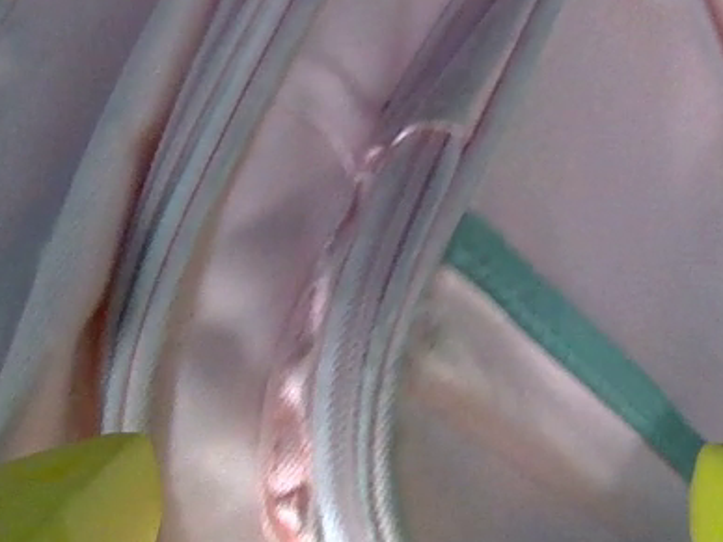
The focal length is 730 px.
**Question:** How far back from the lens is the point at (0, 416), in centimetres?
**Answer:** Maybe 10.8 cm.

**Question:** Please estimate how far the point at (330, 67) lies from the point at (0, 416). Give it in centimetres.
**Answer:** 7.1 cm

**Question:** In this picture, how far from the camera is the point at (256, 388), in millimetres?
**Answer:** I'd estimate 116 mm.

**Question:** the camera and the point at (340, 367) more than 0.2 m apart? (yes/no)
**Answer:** No

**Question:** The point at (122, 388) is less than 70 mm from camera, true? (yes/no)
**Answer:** No

